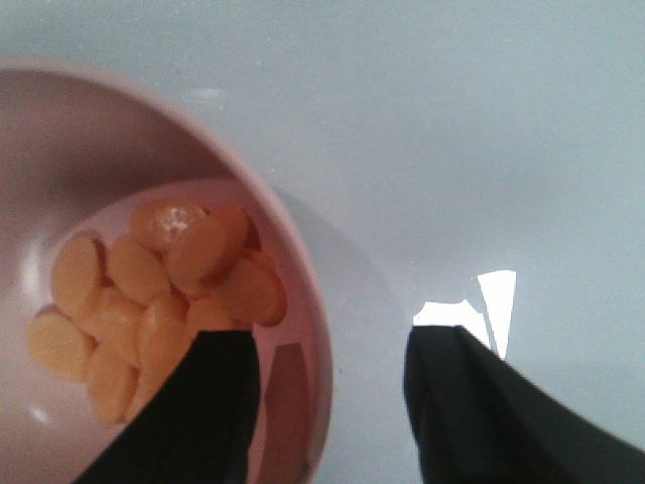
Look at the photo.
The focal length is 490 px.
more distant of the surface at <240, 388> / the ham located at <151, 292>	the ham located at <151, 292>
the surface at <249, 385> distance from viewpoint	9.7 centimetres
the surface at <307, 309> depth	15.3 centimetres
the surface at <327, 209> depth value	16.3 centimetres
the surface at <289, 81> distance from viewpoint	15.7 centimetres
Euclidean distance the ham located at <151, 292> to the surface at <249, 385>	7.1 centimetres
